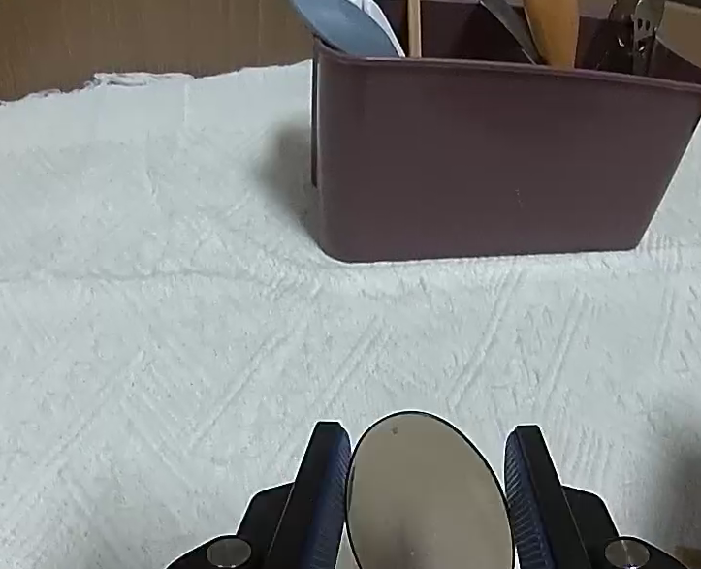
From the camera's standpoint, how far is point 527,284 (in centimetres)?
27.1

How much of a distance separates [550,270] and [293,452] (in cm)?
15.4

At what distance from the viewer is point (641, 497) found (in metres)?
0.194

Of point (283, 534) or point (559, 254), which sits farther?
point (559, 254)

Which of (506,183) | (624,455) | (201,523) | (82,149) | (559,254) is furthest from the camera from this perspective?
(82,149)

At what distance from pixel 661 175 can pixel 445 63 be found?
0.432ft

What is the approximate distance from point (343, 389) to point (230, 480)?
0.057 m

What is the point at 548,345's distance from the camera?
0.246m

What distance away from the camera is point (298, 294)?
25.7cm

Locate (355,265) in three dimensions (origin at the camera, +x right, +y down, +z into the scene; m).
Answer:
(0.002, -0.009, 0.273)

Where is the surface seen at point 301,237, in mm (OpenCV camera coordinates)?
(-24, -23, 285)

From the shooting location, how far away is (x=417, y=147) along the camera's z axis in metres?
0.232

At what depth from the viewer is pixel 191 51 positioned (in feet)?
1.206

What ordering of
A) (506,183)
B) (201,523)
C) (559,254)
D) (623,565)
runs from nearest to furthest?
(623,565) < (201,523) < (506,183) < (559,254)

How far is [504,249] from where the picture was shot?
28.0cm

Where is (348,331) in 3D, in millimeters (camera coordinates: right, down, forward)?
(-1, 19, 246)

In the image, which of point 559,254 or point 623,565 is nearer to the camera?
point 623,565

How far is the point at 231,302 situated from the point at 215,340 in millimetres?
21

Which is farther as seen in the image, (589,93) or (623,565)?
(589,93)

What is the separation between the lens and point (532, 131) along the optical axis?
23.1cm

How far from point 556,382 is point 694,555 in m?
0.092

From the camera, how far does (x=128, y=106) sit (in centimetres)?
35.4

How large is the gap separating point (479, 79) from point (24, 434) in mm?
219
